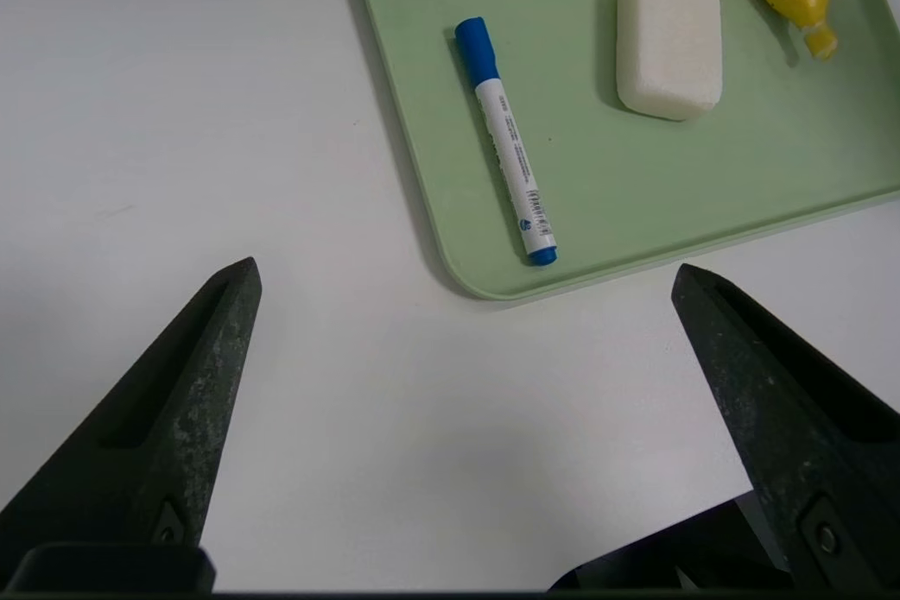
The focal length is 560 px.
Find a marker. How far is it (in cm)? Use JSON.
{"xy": [478, 53], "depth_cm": 31.0}
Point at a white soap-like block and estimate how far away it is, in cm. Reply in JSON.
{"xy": [669, 9], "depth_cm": 33.0}
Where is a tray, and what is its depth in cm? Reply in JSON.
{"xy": [815, 142], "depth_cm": 37.4}
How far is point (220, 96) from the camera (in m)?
0.289
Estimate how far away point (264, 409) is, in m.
0.267
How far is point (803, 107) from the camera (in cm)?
37.7
